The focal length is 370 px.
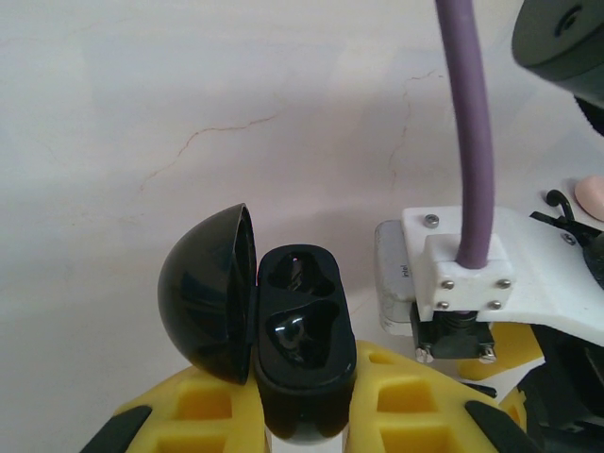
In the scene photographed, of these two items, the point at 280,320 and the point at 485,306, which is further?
the point at 485,306

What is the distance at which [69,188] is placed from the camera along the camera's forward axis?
0.218 meters

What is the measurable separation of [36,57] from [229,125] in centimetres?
14.8

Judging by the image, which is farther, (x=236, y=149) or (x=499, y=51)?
(x=499, y=51)

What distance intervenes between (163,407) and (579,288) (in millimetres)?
127

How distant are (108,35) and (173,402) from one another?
0.336 meters

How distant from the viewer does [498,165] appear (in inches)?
13.89

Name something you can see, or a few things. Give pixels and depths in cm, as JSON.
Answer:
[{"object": "glossy black oblong charging case", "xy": [332, 371], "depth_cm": 6.8}]

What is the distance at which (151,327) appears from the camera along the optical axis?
18.6 cm

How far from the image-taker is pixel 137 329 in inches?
7.24

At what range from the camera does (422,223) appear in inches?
5.49

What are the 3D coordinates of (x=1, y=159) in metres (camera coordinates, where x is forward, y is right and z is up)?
(0.216, -0.178, 0.038)

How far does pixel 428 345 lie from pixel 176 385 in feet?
0.254

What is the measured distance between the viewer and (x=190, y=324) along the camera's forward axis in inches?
2.51

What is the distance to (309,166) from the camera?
28.2 centimetres

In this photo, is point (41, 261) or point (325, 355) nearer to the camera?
point (325, 355)

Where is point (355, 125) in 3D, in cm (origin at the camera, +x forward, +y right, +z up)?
(32.7, 4.6, 8.7)

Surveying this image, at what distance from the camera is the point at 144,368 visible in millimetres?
175
